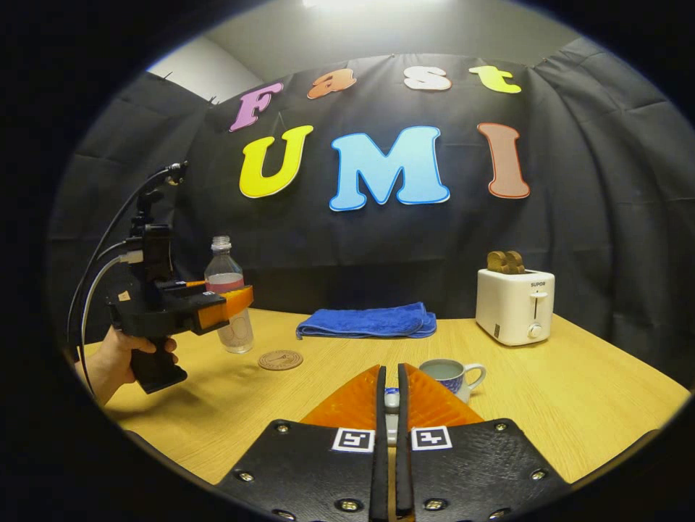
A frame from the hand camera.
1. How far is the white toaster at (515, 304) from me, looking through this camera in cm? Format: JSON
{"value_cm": 34}
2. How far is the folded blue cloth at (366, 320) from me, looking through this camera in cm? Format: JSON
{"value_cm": 58}
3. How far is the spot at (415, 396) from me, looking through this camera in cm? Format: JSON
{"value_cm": 9}
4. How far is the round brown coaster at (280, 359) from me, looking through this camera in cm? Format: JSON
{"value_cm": 40}
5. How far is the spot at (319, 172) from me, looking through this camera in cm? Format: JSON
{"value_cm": 70}
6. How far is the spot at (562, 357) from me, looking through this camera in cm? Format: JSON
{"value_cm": 24}
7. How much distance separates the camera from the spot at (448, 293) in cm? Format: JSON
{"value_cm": 60}
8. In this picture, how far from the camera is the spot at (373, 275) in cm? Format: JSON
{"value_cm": 67}
